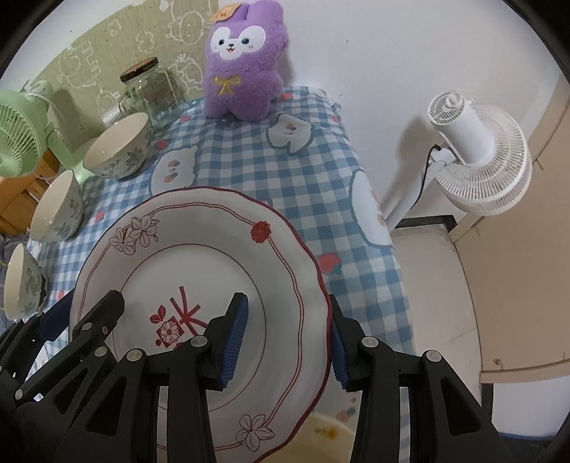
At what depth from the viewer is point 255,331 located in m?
0.118

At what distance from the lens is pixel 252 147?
10.94 inches

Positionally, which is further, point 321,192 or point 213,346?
point 321,192

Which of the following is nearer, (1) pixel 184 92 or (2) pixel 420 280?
(1) pixel 184 92

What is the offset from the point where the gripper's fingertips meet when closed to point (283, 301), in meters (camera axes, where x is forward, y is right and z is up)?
(-0.019, -0.001, 0.007)

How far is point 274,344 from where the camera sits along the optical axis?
0.107 m

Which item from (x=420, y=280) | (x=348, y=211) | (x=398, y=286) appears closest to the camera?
(x=398, y=286)

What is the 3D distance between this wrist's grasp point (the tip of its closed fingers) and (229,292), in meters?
0.035

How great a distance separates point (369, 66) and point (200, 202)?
1.481ft

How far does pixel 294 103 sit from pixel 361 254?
0.293 meters

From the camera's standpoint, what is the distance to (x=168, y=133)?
311mm

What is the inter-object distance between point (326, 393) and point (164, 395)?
12.8 cm

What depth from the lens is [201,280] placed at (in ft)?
0.440

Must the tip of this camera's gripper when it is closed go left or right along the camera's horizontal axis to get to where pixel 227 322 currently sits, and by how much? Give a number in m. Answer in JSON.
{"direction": "left", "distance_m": 0.025}

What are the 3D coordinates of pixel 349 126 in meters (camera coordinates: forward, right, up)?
(0.470, 0.164, 0.293)

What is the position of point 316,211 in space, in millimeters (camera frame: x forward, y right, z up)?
(230, 35, 36)

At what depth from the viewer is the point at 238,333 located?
3.72 inches

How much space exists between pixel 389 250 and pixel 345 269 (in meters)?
0.054

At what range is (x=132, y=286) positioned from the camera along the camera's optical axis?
131mm

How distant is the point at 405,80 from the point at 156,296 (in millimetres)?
585

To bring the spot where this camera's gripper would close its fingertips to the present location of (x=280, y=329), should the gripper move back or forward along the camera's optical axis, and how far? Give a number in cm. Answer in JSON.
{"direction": "back", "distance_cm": 2.2}

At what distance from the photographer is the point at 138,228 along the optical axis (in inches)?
5.24

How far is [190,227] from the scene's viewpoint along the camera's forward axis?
139 millimetres

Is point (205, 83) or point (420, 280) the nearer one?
point (205, 83)

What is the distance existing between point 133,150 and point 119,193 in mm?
79

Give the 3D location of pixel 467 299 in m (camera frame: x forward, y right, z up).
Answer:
(0.835, 0.984, -0.295)

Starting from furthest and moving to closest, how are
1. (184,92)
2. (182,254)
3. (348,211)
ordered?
(184,92), (348,211), (182,254)
